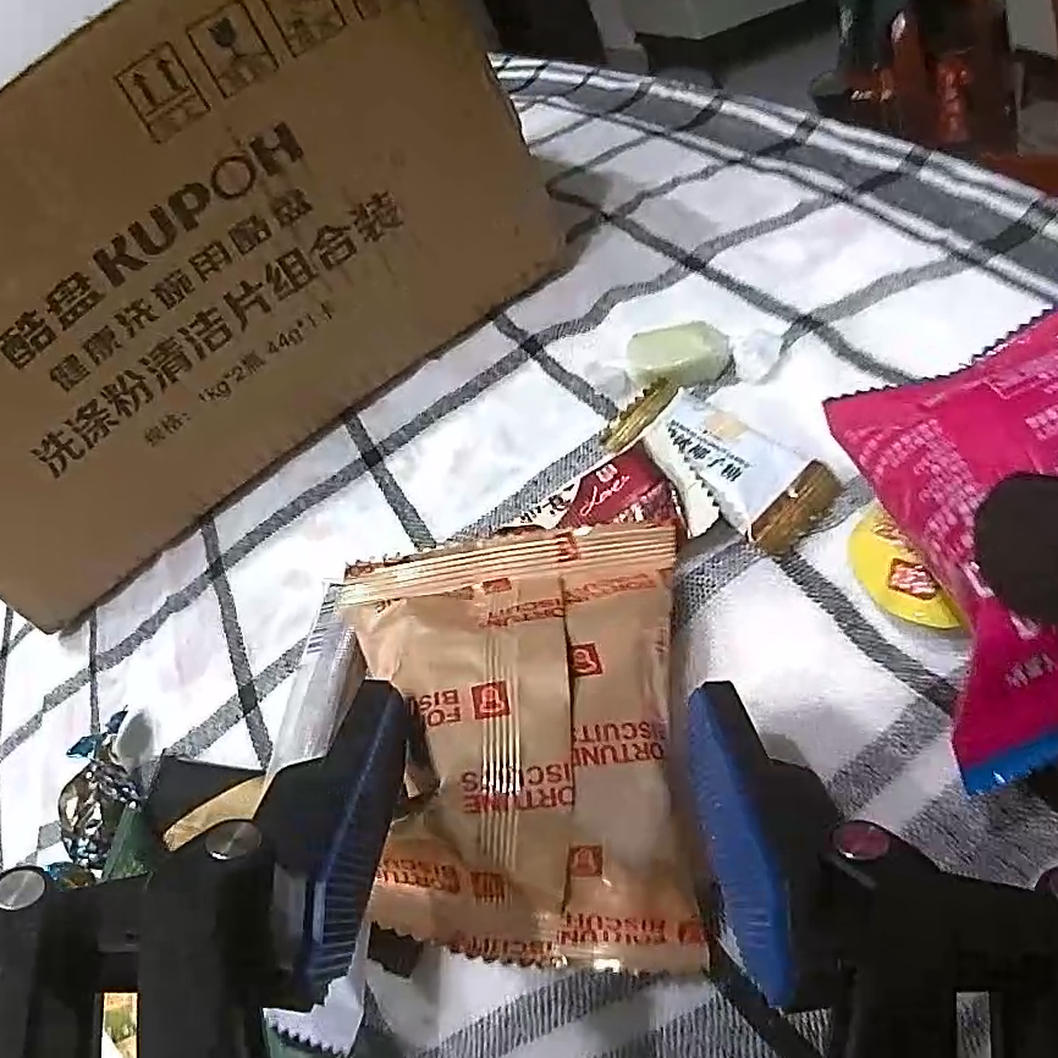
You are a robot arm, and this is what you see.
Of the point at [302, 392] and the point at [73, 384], the point at [73, 384] is higher.
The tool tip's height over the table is 0.02 metres.
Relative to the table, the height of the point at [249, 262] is 0.07 metres.
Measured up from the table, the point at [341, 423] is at 0.00 metres.
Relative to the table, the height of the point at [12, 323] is 0.10 metres.
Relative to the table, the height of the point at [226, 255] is 0.07 metres.
